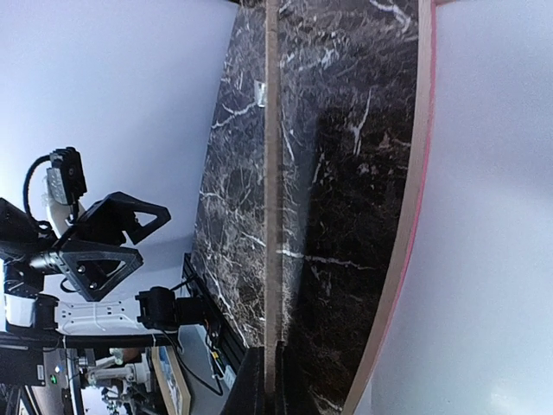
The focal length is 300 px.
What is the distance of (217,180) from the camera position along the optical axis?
62.0 cm

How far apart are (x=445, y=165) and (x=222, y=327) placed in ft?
1.623

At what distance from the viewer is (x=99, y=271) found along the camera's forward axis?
256 mm

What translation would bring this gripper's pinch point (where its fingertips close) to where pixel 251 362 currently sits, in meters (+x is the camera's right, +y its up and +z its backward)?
(-0.006, 0.006, 0.014)

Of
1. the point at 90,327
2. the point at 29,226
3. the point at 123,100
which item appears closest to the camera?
the point at 29,226

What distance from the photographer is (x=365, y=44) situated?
28.2cm

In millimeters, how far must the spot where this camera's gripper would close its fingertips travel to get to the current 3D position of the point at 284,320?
300

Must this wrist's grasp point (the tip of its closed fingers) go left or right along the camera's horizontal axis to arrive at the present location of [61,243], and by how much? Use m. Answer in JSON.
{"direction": "left", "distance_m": 0.207}

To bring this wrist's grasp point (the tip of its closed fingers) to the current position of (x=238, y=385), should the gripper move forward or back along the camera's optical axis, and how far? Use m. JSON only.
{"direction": "back", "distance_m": 0.026}

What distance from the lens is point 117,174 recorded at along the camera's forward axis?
0.655m

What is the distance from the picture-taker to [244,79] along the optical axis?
543 mm

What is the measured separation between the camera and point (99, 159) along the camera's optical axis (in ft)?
2.049

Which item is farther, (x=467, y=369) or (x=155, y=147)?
(x=155, y=147)

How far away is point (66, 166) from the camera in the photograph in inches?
9.70

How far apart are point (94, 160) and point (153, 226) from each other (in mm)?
432

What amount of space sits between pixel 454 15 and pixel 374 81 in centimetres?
10.9

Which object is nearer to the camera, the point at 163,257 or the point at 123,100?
the point at 123,100

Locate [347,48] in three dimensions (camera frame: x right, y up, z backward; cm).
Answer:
(9.3, 18.7, -30.5)

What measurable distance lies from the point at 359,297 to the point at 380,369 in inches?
2.95

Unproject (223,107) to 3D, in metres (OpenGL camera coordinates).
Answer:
(-0.101, 0.222, -0.625)

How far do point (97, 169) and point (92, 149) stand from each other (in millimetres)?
50

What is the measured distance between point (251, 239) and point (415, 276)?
0.295 m

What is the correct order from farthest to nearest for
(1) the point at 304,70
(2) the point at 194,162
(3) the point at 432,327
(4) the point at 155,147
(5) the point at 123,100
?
(2) the point at 194,162 > (4) the point at 155,147 > (5) the point at 123,100 > (1) the point at 304,70 > (3) the point at 432,327

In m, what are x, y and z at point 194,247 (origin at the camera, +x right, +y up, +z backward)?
(-0.186, -0.099, -0.725)

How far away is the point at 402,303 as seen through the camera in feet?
0.736

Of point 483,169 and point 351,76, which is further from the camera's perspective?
point 351,76

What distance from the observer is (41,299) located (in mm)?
461
